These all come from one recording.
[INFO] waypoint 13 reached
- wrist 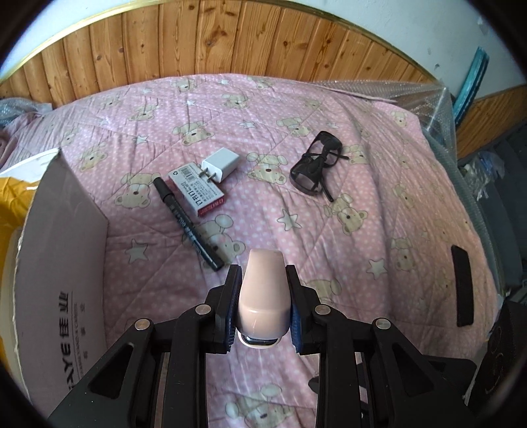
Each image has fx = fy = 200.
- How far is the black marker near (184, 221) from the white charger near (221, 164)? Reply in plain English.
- Approximately 7.8 centimetres.
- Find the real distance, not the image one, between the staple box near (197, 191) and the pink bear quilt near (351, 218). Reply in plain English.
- Best guess: 19.7 centimetres.
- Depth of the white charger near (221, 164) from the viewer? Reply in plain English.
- Approximately 22.9 centimetres.
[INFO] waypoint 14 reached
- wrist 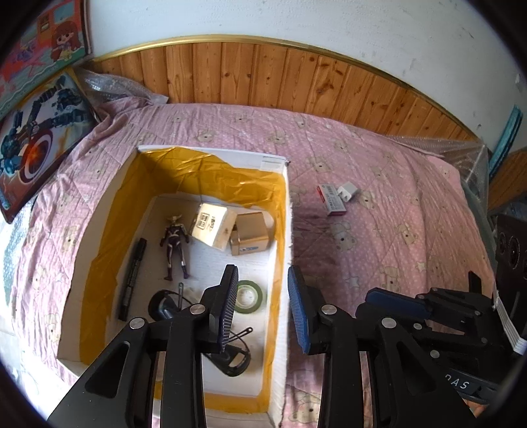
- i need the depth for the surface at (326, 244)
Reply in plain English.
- Approximately 32.9 centimetres.
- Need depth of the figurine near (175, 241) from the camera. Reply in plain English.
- 28.6 centimetres or so.
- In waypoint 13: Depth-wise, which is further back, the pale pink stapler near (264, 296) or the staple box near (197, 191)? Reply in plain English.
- The staple box, I'd say.
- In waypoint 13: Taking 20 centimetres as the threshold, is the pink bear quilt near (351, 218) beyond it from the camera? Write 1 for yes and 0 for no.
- 1
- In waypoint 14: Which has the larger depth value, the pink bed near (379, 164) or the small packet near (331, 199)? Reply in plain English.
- The pink bed.
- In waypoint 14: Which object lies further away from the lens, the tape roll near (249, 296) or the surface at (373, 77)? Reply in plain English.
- The surface at (373, 77), it's more distant.
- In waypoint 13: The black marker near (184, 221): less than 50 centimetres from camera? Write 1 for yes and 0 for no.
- 1
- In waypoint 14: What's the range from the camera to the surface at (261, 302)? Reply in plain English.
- The camera is 25.8 centimetres from the surface at (261, 302).
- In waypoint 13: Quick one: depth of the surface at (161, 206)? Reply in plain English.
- I'd say 21.4 centimetres.
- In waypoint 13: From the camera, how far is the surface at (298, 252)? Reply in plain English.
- Somewhere near 21.7 centimetres.
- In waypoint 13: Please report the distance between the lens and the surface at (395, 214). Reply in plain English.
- 28.1 centimetres.
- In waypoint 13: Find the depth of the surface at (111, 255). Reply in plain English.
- Roughly 17.4 centimetres from the viewpoint.
